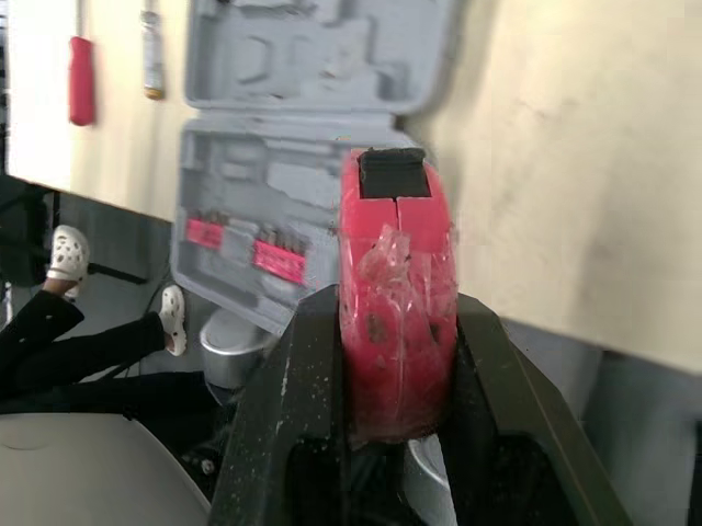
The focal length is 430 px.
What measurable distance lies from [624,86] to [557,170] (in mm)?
35

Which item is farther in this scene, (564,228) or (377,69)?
(377,69)

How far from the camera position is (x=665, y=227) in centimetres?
14.6

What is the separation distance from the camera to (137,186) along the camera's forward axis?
401 mm

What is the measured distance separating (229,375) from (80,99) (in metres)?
0.32

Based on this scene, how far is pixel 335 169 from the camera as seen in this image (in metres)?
0.22

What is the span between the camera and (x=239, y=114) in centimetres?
26.5

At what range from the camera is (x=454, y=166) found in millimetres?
192

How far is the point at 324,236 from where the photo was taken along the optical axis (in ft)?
0.74

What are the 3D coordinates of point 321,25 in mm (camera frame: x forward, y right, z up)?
(227, -16, 128)

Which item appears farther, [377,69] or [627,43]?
[377,69]

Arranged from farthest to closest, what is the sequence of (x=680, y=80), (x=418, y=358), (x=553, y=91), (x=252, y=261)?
(x=252, y=261) → (x=553, y=91) → (x=680, y=80) → (x=418, y=358)

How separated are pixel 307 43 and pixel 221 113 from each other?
0.256ft

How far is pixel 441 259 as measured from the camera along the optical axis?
2.59 inches

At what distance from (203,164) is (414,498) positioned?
27.4 cm

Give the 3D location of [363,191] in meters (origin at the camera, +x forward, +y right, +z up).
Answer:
(0.073, 0.002, 0.013)

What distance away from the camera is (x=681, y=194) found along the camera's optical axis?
14.3 centimetres

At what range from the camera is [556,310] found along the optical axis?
170 millimetres

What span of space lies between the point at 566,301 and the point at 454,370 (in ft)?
0.40

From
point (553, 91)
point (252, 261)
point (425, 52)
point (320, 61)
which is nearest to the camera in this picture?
point (553, 91)

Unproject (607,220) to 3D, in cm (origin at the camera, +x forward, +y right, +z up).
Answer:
(15.8, 9.5, 1.7)

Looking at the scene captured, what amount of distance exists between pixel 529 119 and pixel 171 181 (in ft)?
0.95
